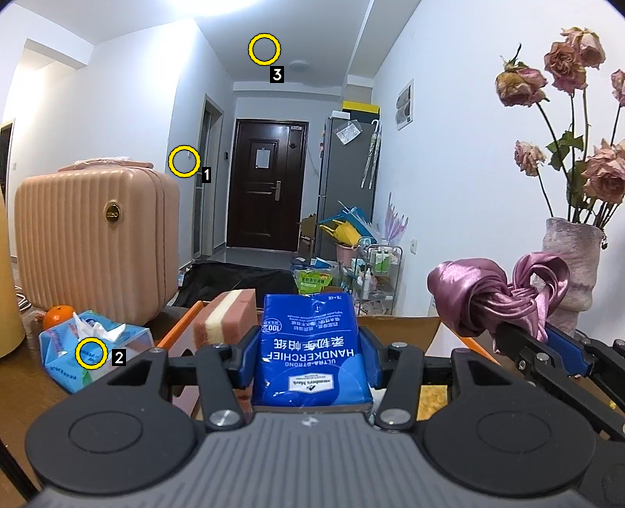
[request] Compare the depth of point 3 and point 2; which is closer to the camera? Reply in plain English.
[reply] Between point 3 and point 2, the one that comes first in depth is point 2.
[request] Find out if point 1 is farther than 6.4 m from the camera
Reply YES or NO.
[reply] NO
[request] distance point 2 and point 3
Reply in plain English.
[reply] The segment joining point 2 and point 3 has a length of 3.8 m.
